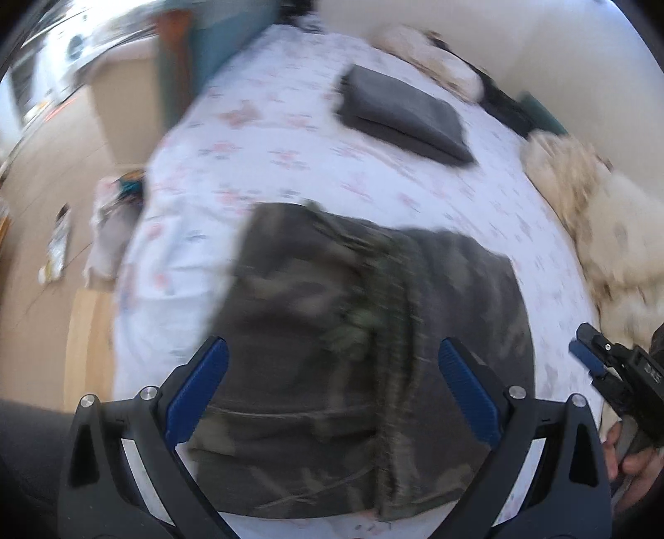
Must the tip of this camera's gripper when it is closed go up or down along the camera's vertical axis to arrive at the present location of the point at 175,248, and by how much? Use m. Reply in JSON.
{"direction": "up", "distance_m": 0.050}

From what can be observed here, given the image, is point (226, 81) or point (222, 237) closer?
point (222, 237)

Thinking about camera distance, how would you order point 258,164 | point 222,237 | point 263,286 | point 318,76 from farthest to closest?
point 318,76 → point 258,164 → point 222,237 → point 263,286

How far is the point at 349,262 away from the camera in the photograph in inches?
8.56

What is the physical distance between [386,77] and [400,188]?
269mm

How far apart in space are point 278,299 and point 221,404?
0.09 metres

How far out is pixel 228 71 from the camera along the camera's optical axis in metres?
0.34

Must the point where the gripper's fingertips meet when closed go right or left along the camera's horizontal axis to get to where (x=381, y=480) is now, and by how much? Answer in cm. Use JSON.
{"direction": "right", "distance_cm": 3.8}

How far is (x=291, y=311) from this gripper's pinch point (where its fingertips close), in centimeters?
7.5

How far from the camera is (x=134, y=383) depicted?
13.6 centimetres

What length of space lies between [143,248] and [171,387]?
0.623ft

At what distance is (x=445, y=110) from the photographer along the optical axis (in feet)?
1.41

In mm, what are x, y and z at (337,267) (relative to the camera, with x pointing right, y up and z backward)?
(4, -2, -218)

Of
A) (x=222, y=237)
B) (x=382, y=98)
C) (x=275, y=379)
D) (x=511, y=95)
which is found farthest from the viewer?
(x=511, y=95)

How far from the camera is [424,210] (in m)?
0.34

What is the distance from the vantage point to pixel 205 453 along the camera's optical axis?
12.6 centimetres

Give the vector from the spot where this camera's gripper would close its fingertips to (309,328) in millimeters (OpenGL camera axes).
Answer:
(-17, -14, -64)

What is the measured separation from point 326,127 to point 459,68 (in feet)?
3.10

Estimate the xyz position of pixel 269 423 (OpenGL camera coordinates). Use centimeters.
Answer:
(-4.4, -11.1, -15.0)

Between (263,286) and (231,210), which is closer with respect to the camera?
(263,286)

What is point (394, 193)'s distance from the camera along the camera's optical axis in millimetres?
340

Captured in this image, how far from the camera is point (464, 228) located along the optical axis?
0.35 metres

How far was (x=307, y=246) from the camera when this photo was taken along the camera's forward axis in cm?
22.6

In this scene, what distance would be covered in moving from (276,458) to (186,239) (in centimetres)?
20.3

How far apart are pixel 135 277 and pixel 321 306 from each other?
0.17 metres

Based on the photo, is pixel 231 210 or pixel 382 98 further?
pixel 382 98

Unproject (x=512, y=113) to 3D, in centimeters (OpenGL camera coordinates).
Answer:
(83.5, 70.3, -80.3)
